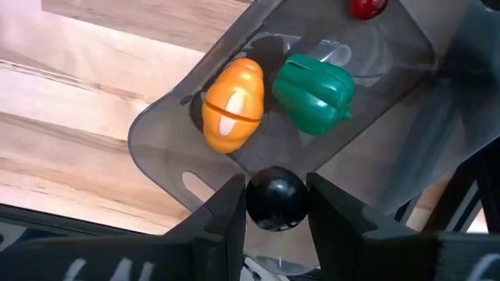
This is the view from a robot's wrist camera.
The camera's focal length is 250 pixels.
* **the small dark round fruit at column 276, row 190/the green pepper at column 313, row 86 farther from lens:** green pepper
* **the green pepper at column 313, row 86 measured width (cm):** 5.2
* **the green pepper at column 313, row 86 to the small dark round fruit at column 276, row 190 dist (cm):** 9.2
